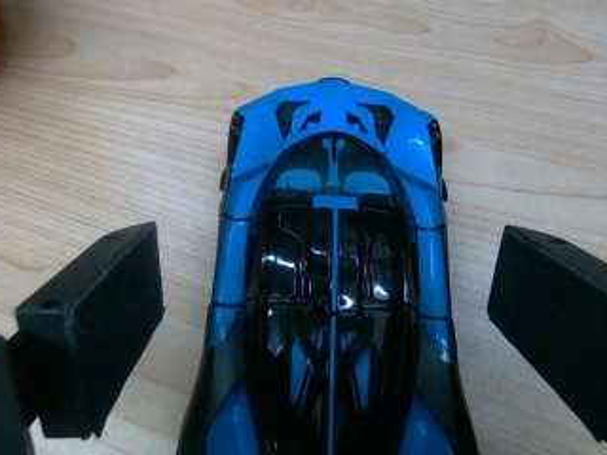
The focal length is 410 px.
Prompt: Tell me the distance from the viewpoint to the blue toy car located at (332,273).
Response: 8.7 centimetres

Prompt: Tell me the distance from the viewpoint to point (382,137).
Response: 11.1 centimetres

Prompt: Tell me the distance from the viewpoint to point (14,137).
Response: 15.7 centimetres

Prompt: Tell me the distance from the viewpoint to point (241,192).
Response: 11.1 centimetres

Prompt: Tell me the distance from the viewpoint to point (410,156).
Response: 11.6 centimetres

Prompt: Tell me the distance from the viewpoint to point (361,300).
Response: 8.6 centimetres

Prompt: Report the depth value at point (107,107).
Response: 16.3 centimetres

